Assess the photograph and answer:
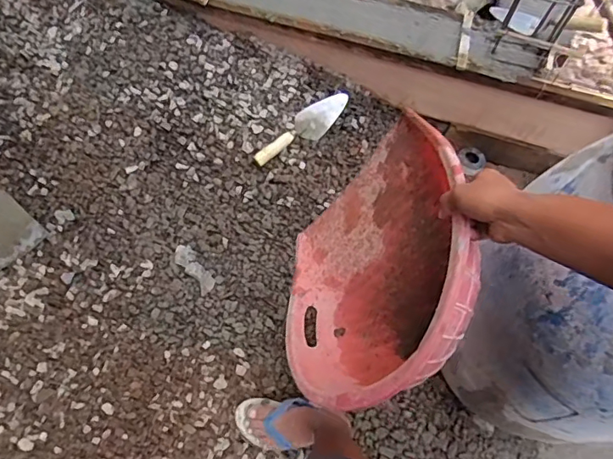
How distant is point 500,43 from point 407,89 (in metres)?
0.277

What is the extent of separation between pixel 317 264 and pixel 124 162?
27.28 inches

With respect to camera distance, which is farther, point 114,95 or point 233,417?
point 114,95

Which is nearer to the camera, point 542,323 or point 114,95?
point 542,323

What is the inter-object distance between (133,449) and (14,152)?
2.911 feet

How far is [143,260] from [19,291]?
29.0 centimetres

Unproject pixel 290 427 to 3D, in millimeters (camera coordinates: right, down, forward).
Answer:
(-36, 436, 1092)

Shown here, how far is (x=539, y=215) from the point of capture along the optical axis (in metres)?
0.517

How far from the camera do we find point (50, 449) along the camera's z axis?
93.0 centimetres

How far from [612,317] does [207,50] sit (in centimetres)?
124.6

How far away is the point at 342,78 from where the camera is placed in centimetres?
153.4

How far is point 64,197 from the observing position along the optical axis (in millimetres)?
1306

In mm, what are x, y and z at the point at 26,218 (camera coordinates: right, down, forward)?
(-752, -31, 1299)

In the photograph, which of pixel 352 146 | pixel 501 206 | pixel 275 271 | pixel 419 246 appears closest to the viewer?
pixel 501 206

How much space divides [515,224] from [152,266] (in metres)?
0.938

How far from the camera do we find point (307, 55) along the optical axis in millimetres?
1507

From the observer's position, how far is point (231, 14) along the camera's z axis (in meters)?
1.442

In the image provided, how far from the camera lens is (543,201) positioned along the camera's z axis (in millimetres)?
521

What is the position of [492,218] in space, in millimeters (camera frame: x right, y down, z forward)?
(205, -13, 561)

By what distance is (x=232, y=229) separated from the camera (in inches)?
53.27

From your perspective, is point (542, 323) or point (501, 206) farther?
point (542, 323)

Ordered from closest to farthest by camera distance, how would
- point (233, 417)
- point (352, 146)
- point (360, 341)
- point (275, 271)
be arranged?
point (360, 341)
point (233, 417)
point (275, 271)
point (352, 146)

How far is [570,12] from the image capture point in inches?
46.55
